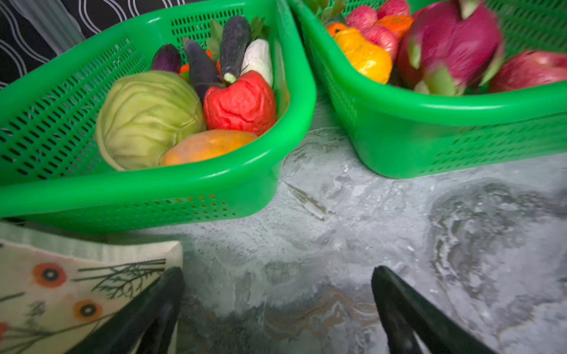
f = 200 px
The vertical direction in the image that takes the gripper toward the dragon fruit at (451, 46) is up.
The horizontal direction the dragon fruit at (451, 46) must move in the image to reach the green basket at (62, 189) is left.
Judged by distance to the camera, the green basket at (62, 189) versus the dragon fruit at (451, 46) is closer.
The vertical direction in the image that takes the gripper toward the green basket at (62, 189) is up.
